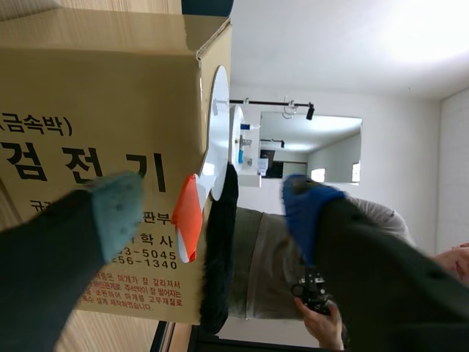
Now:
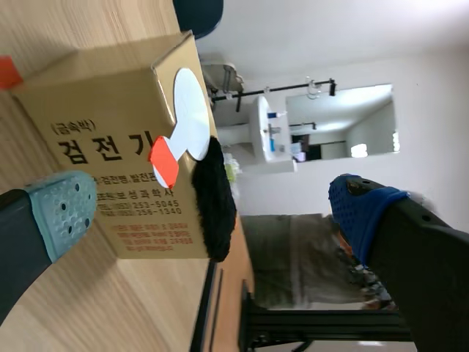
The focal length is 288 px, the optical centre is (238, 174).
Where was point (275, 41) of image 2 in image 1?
[261, 54]
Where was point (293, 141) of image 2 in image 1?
[261, 156]
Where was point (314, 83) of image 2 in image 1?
[293, 104]
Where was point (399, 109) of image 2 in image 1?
[364, 143]
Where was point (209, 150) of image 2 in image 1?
[225, 183]
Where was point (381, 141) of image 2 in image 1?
[341, 170]
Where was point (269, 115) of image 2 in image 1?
[242, 126]
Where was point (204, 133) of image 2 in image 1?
[224, 160]
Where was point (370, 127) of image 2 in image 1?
[335, 155]
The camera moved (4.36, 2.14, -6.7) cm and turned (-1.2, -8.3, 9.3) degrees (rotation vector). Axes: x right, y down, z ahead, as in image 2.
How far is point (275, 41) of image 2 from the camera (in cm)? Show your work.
In image 1: (261, 54)
Lens distortion: small
Without the rotation = (261, 54) rotated by (1.2, 8.3, -9.3) degrees = (283, 39)
Parallax in x = 283 − 275 = 8 px, too small to triangulate
Estimated depth ≈ 202.5 cm
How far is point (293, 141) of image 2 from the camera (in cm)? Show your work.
In image 1: (261, 156)
Lens distortion: small
Without the rotation = (261, 156) rotated by (1.2, 8.3, -9.3) degrees = (300, 142)
Parallax in x = 300 − 293 = 7 px, too small to triangulate
Estimated depth ≈ 290.4 cm
